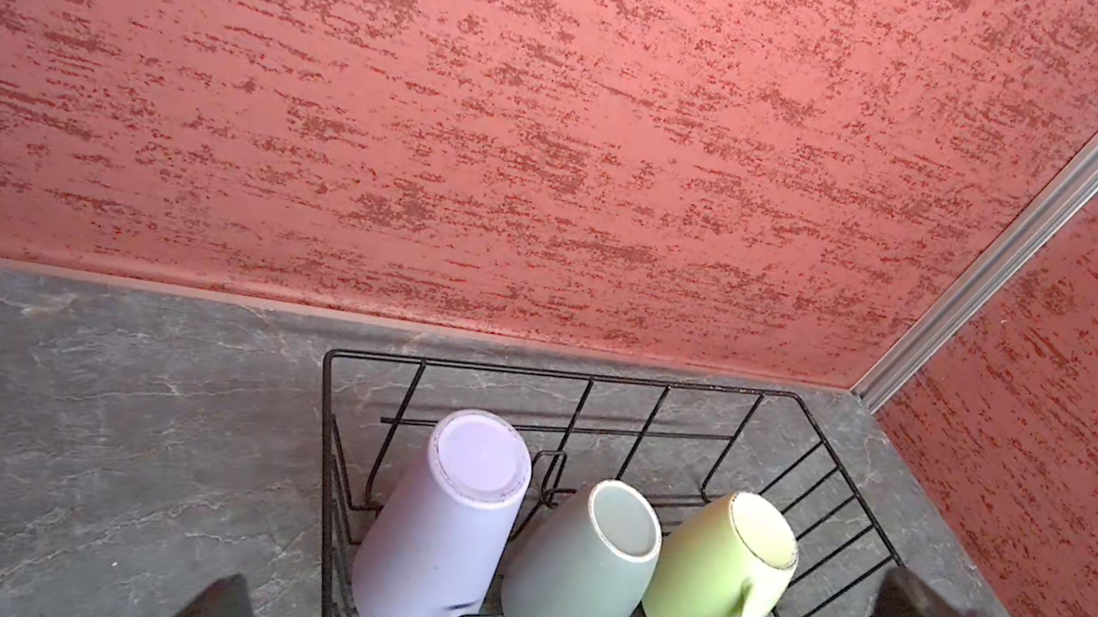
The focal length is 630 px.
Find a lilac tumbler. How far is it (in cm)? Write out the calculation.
Pixel: (434, 543)
Opposite edges: (390, 499), (497, 565)
Size in the image = sqrt((497 - 390)**2 + (565 - 499)**2) = 126 px
Real size ~ 6.9 cm
Distance from the camera = focal length * real size / size in the image = 630 * 6.9 / 126 = 34.5 cm
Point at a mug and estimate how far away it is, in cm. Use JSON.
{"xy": [726, 566], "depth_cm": 42.5}
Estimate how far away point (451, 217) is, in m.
0.58
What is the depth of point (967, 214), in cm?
77.6
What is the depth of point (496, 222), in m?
0.59
